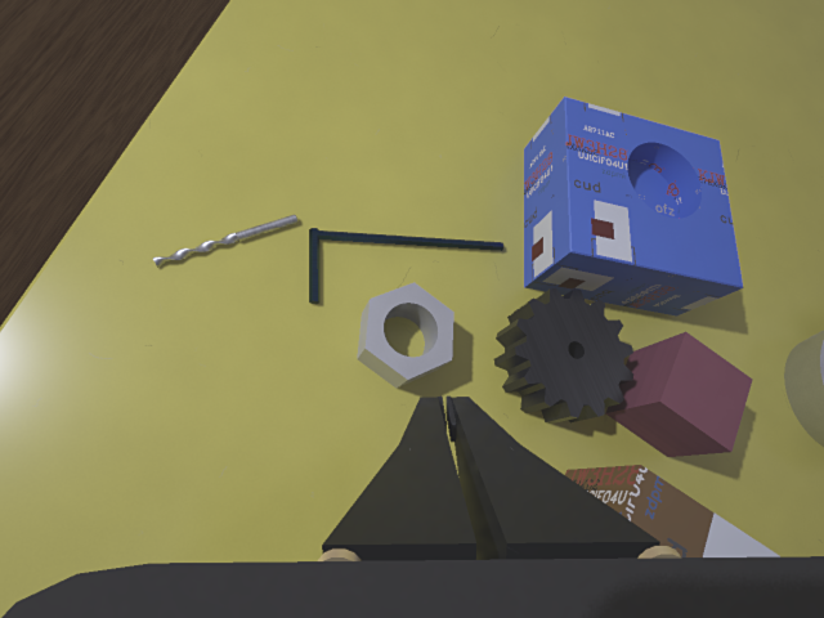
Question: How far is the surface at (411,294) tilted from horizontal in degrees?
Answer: 0

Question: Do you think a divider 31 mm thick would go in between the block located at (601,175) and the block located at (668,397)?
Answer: No

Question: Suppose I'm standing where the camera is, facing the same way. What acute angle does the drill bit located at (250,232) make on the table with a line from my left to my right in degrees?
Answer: 28

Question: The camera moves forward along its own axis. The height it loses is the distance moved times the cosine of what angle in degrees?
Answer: 25

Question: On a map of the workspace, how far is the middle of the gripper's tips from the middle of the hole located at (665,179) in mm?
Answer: 149

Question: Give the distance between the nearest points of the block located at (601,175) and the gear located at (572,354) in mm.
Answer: 5

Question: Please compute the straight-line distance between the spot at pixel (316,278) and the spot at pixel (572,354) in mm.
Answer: 106

